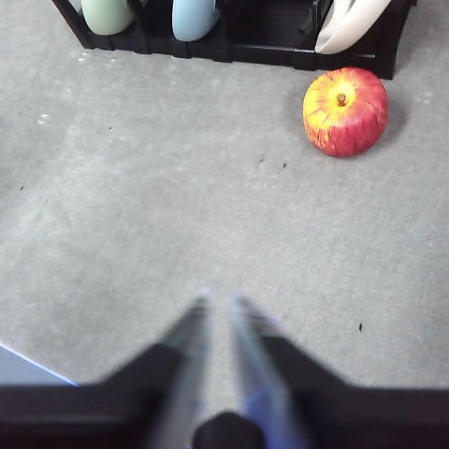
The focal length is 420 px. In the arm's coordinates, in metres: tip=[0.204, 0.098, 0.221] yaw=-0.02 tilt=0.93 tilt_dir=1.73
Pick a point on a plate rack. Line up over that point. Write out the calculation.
Plate rack: pixel (290, 37)
Going straight down, the gripper lands at: (284, 403)
Gap right in the picture ~ 0.035 m
Gap up in the picture ~ 0.373 m
Picture right, in the arm's axes = (cos(yaw), sin(yaw)) = (cos(-0.02), sin(-0.02)) = (1.000, -0.020)
Picture up, in the arm's axes = (-sin(yaw), cos(yaw)) = (0.020, 1.000)
Move = gap right * picture right + gap up * picture up = 0.035 * (1.000, -0.020) + 0.373 * (0.020, 1.000) = (0.042, 0.372) m
Goal = tip + move = (0.204, 0.098) + (0.042, 0.372) = (0.246, 0.470) m
Length of the move = sqrt(0.042**2 + 0.372**2) = 0.374 m
Lined up before moving (within 0.02 m)? 0.374 >= 0.02, so no
